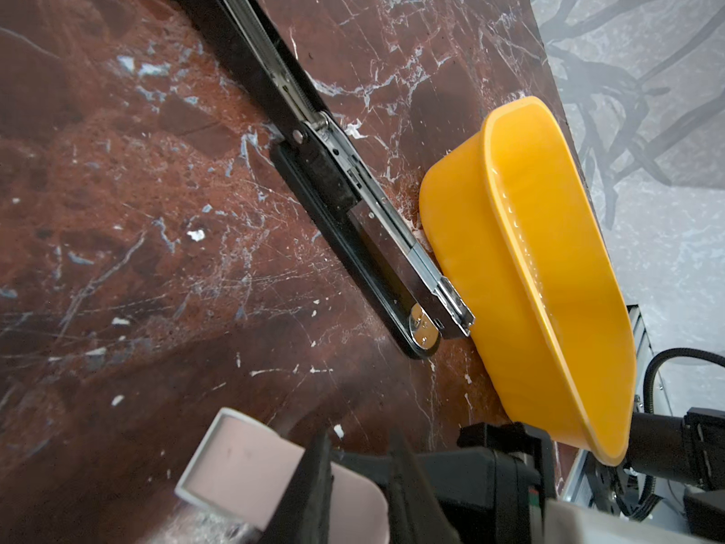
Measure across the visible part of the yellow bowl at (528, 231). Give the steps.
Actual size ≈ 21.0 cm
Edges: (475, 134), (598, 458)
Apparent size = √((598 − 475)² + (458 − 134)²) = 347 px
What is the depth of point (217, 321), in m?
0.13
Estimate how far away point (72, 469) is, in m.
0.10
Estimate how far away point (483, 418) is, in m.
0.23
